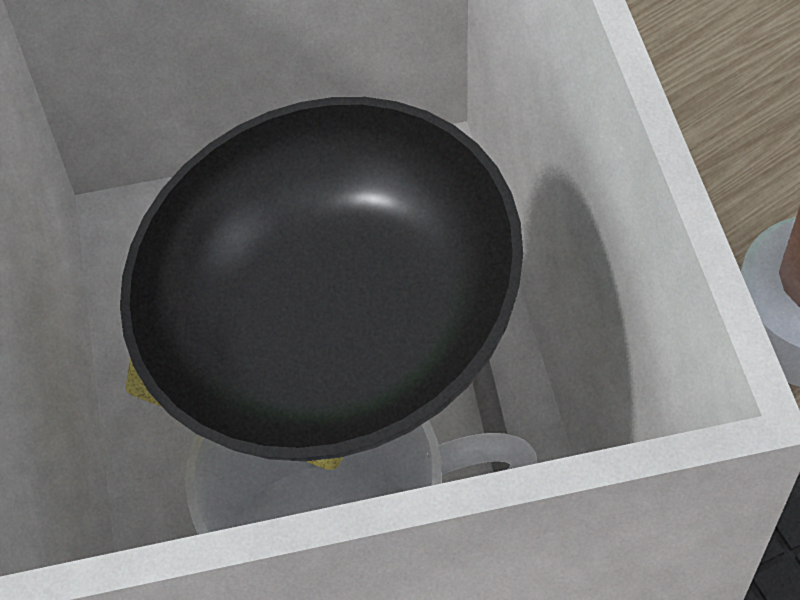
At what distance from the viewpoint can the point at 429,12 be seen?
1.960 feet

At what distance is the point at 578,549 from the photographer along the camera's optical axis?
1.130 ft

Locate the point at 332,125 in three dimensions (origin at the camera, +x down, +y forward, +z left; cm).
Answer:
(-5.4, 44.4, 2.1)

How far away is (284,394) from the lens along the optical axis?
423 mm

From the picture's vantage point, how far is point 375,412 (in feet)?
1.35

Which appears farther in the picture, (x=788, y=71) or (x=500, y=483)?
(x=788, y=71)

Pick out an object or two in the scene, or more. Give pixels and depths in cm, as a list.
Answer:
- bowl [322, 278]: 44.0 cm

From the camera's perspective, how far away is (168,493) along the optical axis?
1.839ft

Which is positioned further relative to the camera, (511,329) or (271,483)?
(511,329)

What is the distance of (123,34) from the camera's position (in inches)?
22.48

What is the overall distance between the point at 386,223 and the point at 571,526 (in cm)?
14.4

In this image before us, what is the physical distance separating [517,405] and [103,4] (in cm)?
22.8

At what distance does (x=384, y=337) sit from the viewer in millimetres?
426

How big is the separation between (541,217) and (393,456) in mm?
105

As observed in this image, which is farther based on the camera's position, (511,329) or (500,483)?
(511,329)

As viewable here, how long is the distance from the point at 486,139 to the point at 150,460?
7.79 inches

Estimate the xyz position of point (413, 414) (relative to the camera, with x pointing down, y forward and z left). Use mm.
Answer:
(31, 382, -4)

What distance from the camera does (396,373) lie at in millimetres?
419
